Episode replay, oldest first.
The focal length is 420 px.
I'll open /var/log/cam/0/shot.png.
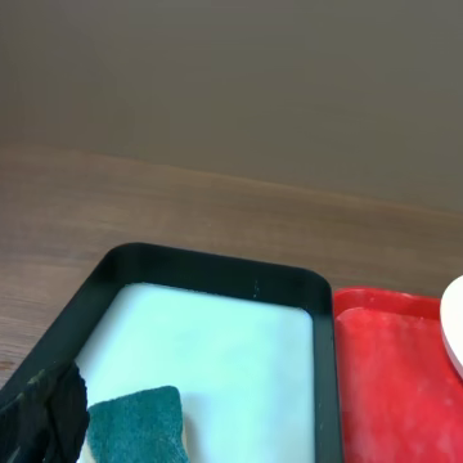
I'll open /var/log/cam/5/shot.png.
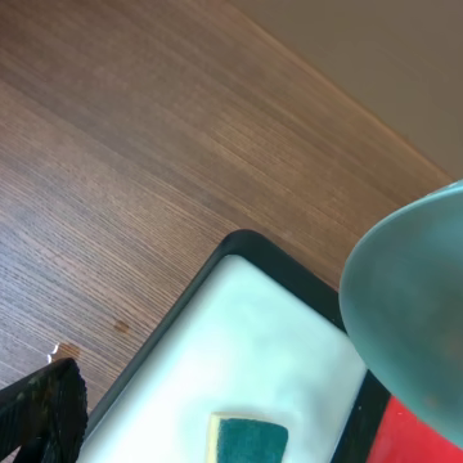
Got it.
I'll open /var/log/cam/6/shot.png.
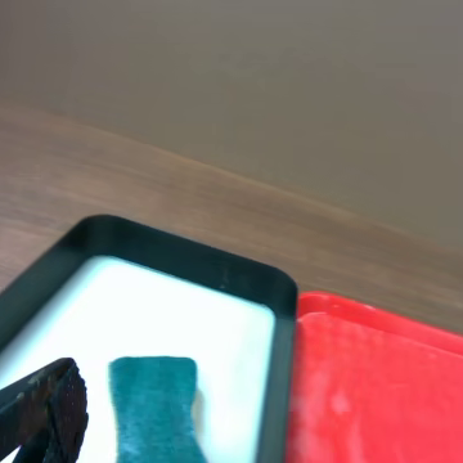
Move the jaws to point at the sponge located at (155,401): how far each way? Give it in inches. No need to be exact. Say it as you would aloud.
Three inches left, five inches down
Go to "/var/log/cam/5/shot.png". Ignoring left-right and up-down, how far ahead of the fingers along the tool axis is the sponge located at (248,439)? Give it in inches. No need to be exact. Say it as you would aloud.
Five inches
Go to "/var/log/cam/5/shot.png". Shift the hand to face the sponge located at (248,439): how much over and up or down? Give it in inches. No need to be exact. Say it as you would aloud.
One inch left, seven inches down
